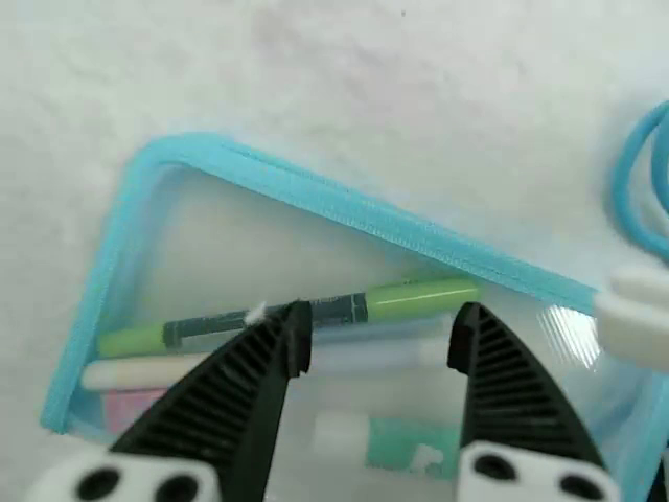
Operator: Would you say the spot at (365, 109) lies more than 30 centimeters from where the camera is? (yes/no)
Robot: No.
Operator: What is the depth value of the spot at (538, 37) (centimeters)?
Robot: 17.5
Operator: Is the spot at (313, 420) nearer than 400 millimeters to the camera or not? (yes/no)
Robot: Yes.
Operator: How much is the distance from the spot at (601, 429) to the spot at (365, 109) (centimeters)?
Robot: 16.6
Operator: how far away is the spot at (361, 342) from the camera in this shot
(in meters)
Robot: 0.200
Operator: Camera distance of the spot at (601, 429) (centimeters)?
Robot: 20.1
